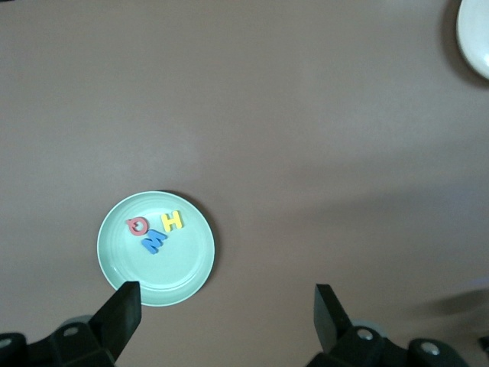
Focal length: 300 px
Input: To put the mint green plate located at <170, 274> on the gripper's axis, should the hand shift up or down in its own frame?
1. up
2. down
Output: 2. down
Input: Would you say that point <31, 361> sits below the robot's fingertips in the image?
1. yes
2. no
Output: 1. yes
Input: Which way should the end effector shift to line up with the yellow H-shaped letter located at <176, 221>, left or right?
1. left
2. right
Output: 1. left
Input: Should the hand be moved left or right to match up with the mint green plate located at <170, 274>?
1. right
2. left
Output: 2. left
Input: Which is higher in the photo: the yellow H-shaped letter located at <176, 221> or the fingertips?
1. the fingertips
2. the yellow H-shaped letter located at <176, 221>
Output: 2. the yellow H-shaped letter located at <176, 221>
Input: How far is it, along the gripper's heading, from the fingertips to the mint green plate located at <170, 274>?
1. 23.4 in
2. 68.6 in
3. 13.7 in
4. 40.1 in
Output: 3. 13.7 in
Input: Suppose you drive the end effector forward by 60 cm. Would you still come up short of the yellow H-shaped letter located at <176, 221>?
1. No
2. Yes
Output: 1. No
